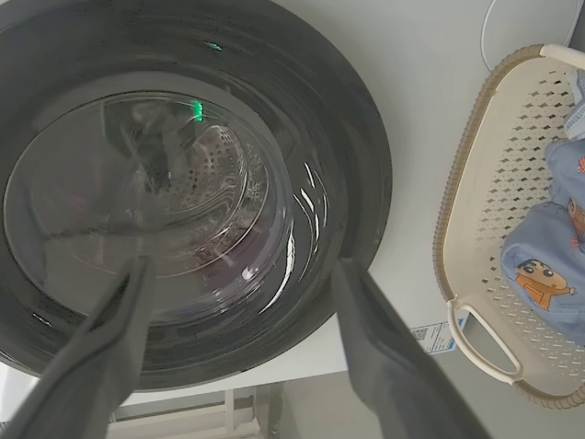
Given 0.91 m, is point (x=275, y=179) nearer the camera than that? Yep.
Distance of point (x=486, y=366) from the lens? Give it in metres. 0.493 m.
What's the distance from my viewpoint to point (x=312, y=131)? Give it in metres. 0.441 m.
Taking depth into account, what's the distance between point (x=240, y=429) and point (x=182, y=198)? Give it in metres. 1.908 m.
